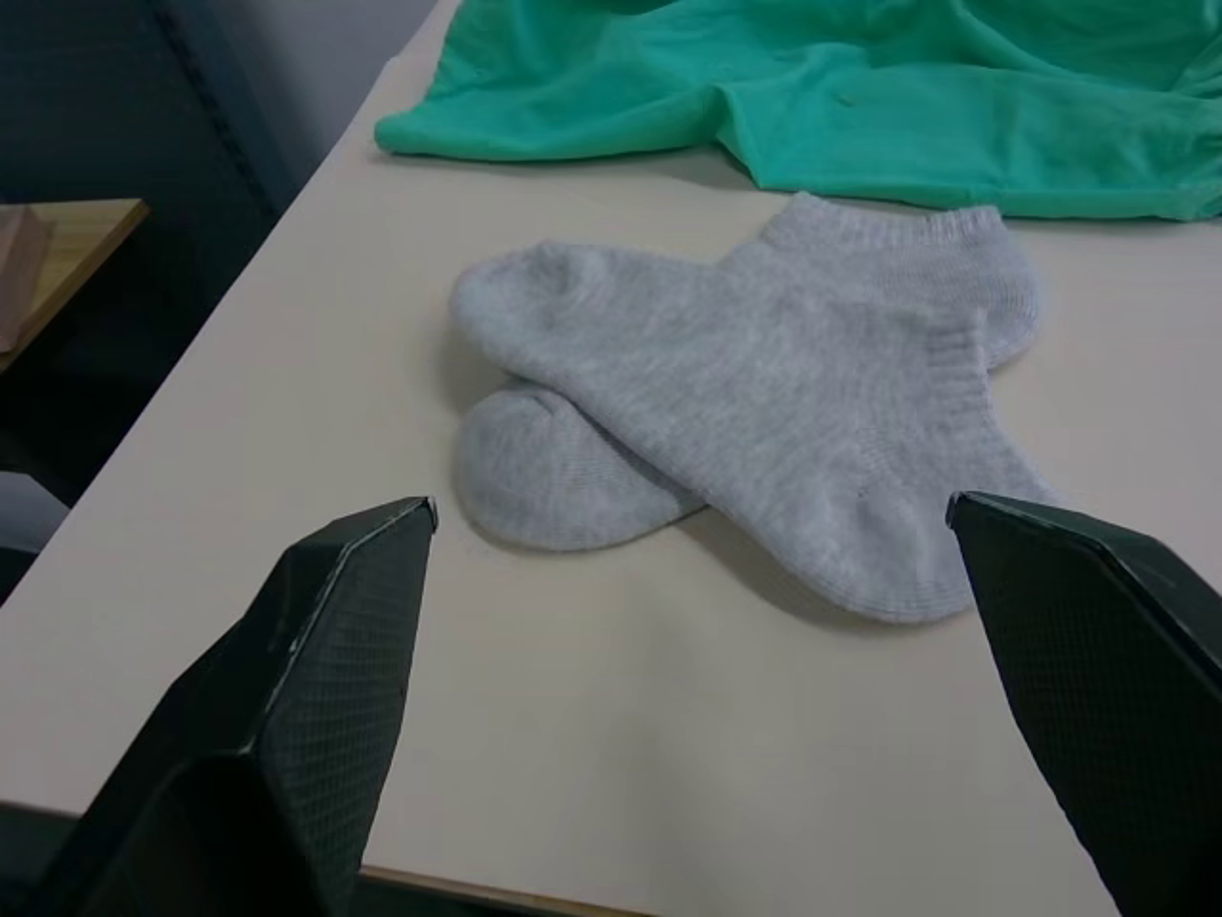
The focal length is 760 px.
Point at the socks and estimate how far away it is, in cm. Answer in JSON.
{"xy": [762, 438], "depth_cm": 20.0}
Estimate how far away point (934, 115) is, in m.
0.30
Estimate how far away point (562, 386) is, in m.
0.22
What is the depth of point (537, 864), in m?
0.15
